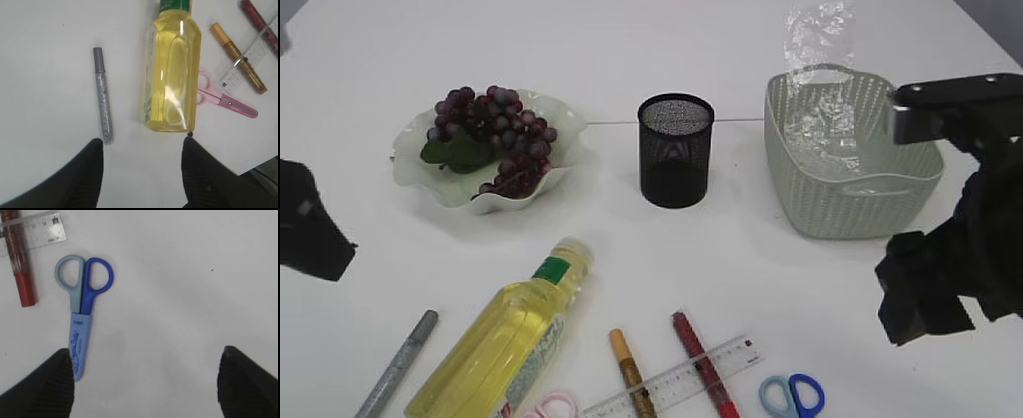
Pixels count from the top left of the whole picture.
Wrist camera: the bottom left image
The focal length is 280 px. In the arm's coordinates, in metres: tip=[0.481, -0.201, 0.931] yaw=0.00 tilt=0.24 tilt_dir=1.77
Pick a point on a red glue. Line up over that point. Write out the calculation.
Red glue: pixel (14, 239)
Going straight down, the gripper lands at: (149, 295)
Gap right in the picture ≈ -0.120 m
Gap up in the picture ≈ 0.052 m
Picture right, in the arm's axes = (cos(yaw), sin(yaw)) = (cos(0.00), sin(0.00)) = (1.000, 0.000)
Picture up, in the arm's axes = (-sin(yaw), cos(yaw)) = (0.000, 1.000)
Move = gap right · picture right + gap up · picture up = -0.120 · (1.000, 0.000) + 0.052 · (0.000, 1.000) = (-0.120, 0.052) m
New position = tip + move = (0.481, -0.201) + (-0.120, 0.052) = (0.361, -0.149) m
Distance to move = √((-0.120)² + 0.052²) = 0.131 m
Lined up before moving (within 0.02 m)? 0.131 ≥ 0.02, so no
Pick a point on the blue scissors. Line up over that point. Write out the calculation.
Blue scissors: pixel (80, 307)
Going straight down, the gripper lands at: (149, 295)
Gap right in the picture ≈ -0.065 m
Gap up in the picture ≈ -0.011 m
Picture right, in the arm's axes = (cos(yaw), sin(yaw)) = (cos(0.00), sin(0.00)) = (1.000, 0.000)
Picture up, in the arm's axes = (-sin(yaw), cos(yaw)) = (0.000, 1.000)
Move = gap right · picture right + gap up · picture up = -0.065 · (1.000, 0.000) + (-0.011) · (0.000, 1.000) = (-0.065, -0.011) m
New position = tip + move = (0.481, -0.201) + (-0.065, -0.011) = (0.416, -0.212) m
Distance to move = √((-0.065)² + (-0.011)²) = 0.066 m
Lined up before moving (within 0.02 m)? 0.066 ≥ 0.02, so no
